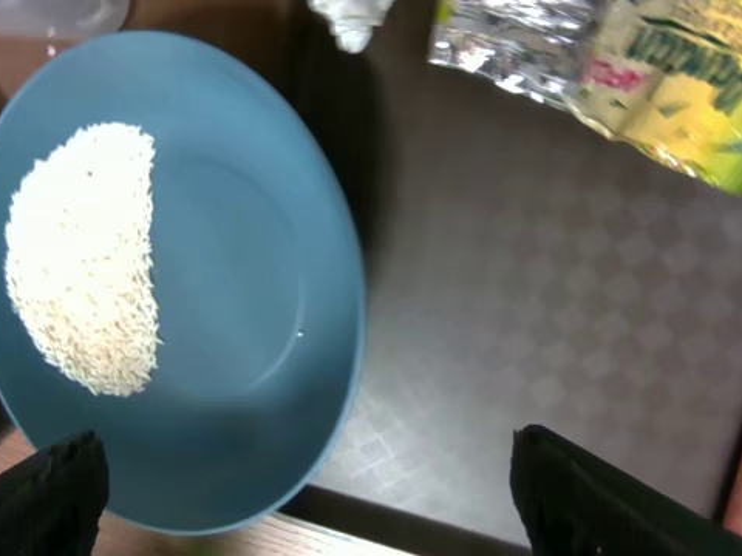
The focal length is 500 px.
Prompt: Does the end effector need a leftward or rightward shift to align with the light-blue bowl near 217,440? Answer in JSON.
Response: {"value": "left"}

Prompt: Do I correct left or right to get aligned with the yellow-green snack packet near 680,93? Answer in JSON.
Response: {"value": "right"}

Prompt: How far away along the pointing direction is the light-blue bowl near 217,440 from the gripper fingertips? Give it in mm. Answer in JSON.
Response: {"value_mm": 110}

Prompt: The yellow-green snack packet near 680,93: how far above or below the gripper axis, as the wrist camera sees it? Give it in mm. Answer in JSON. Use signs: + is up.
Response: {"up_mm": 55}

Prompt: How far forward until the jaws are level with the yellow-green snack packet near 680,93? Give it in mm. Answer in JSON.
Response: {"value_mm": 104}

